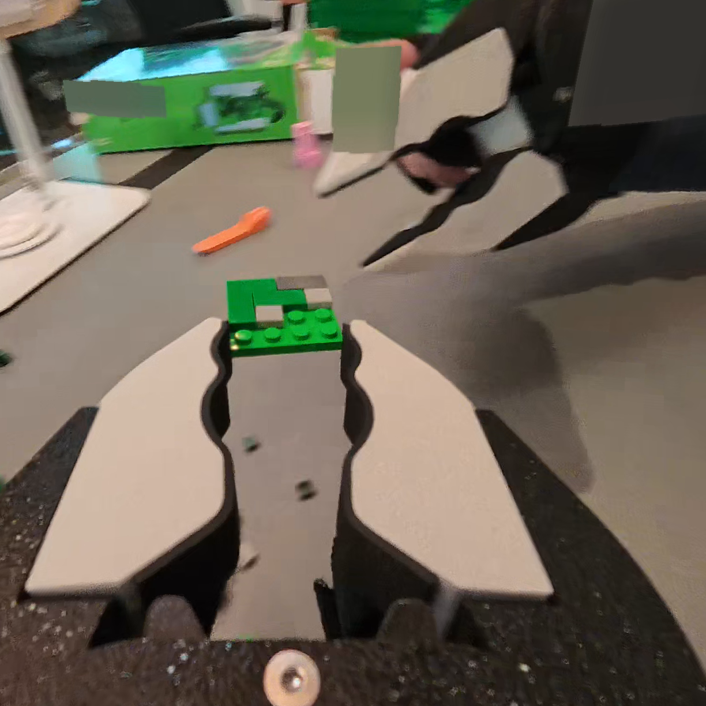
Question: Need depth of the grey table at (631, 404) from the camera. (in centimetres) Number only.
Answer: 25.7

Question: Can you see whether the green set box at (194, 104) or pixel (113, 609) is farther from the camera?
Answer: green set box at (194, 104)

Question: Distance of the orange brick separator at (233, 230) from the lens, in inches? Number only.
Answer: 15.0

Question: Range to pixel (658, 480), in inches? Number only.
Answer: 8.9

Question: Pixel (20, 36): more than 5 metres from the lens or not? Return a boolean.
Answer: false

